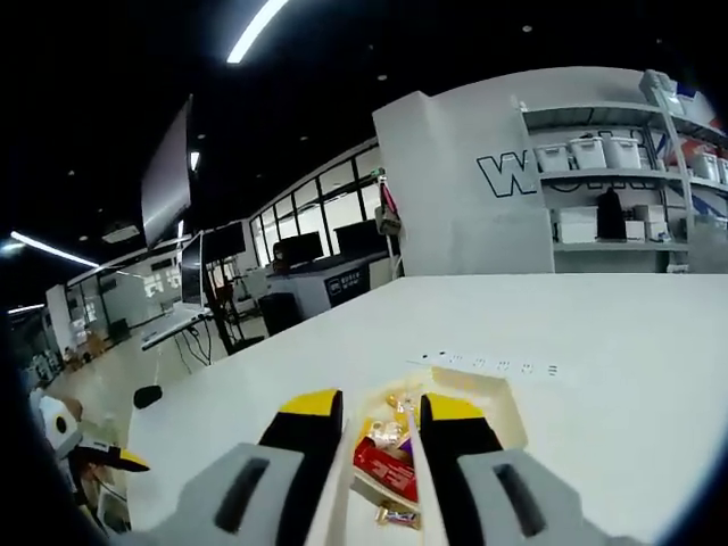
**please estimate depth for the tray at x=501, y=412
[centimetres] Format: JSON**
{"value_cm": 22.8}

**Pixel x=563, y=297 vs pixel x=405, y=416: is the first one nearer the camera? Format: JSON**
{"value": false}

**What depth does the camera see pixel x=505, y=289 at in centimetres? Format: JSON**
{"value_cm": 67.3}

